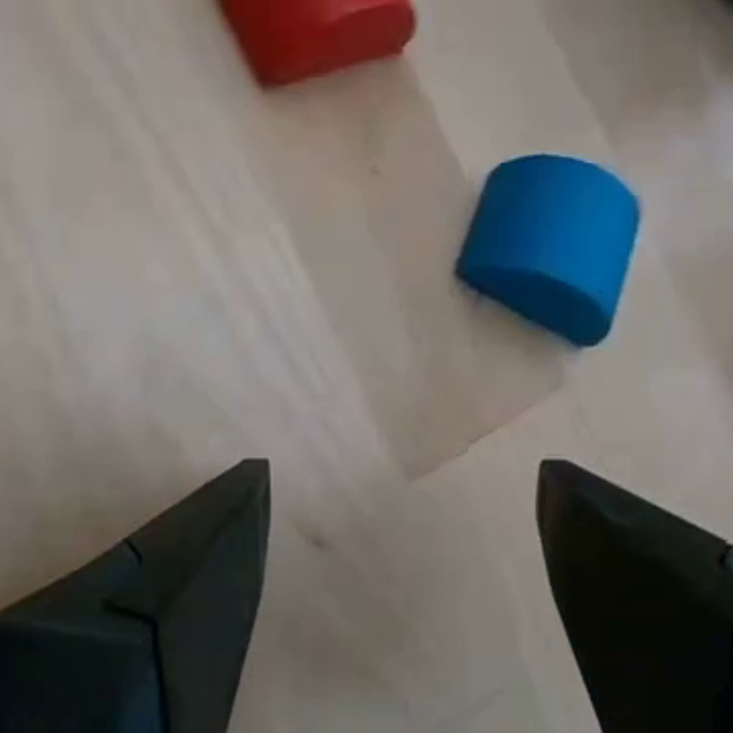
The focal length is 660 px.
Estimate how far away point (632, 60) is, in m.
0.18
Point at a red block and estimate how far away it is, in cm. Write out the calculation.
Pixel: (320, 35)
Edge pixels: (239, 43), (406, 43)
Apparent size = 406 - 239 = 167 px
Physical size ≈ 3.6 cm
Distance = focal length × physical size / apparent size = 660 × 3.6 / 167 = 14.2 cm
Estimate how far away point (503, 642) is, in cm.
13.5
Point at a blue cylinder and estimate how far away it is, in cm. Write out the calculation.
Pixel: (546, 245)
Edge pixels: (525, 318), (581, 159)
Apparent size = √((581 - 525)² + (318 - 159)²) = 169 px
Physical size ≈ 3.6 cm
Distance = focal length × physical size / apparent size = 660 × 3.6 / 169 = 14.1 cm
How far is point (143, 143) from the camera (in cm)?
12.8
